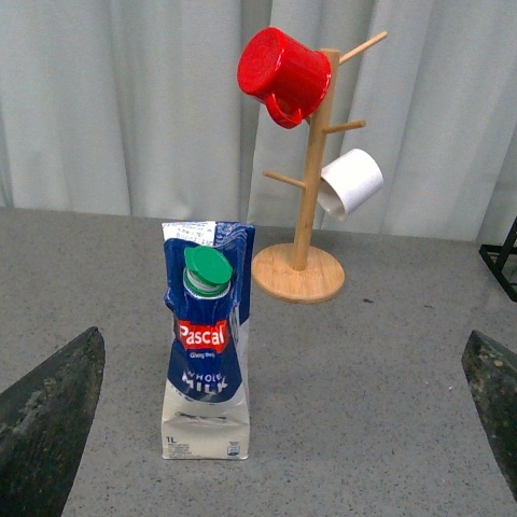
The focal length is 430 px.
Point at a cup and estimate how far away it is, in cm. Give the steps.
Pixel: (285, 74)
Opposite edges: (243, 50), (320, 102)
Apparent size = sqrt((320 - 243)^2 + (102 - 50)^2) = 93 px
Real size: about 9.3 cm
Distance from the camera = focal length * real size / apparent size = 430 * 9.3 / 93 = 43.0 cm
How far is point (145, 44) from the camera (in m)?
0.588
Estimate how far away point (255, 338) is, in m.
0.499
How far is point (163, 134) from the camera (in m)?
0.653
